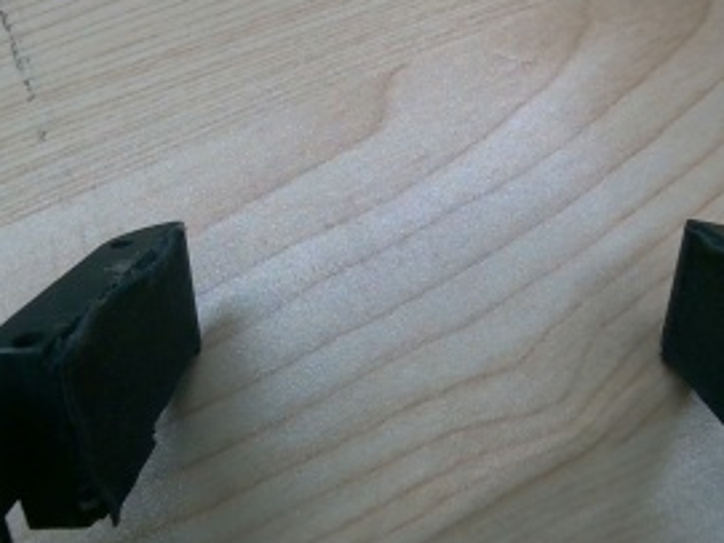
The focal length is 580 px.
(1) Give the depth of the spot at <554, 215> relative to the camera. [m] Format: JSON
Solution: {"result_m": 0.109}
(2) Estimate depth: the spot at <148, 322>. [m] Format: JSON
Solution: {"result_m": 0.078}
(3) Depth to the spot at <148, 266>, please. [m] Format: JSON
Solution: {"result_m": 0.079}
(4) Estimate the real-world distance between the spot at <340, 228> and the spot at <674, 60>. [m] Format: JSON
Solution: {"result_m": 0.083}
